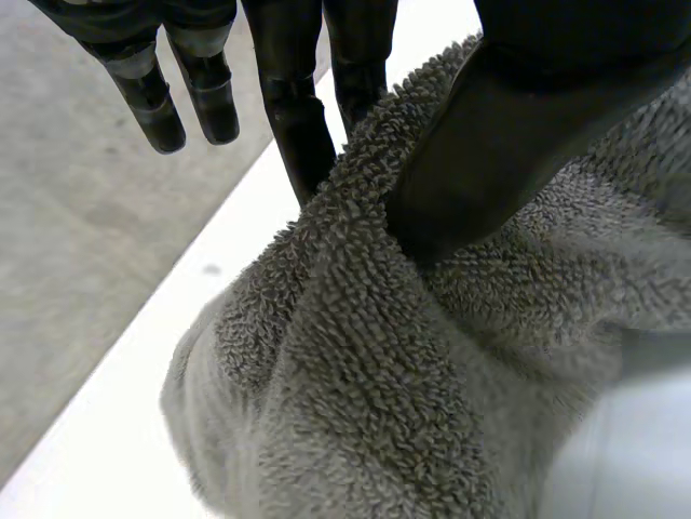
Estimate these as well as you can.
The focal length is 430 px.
how about the spot at pixel (39, 222), is it farther than 0.94 m from the camera Answer: No.
Pick the farther one: the spot at pixel (79, 343) or the spot at pixel (126, 400). Answer: spot at pixel (79, 343)
How far from the camera would you say the spot at pixel (92, 434) is, in metres? Digits only. Answer: 0.399
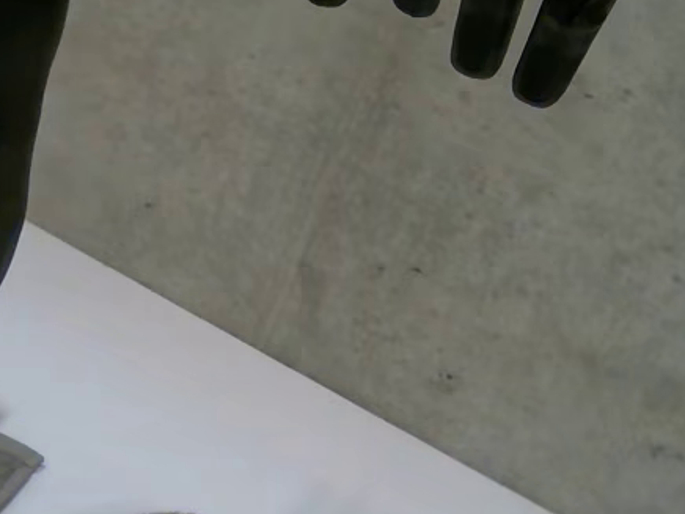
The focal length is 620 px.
how about the spot at pixel (104, 124), is it farther than 0.33 m from the camera Answer: Yes.
How far from the camera would you say the spot at pixel (602, 285) is, in metres? Digits only. Answer: 0.614
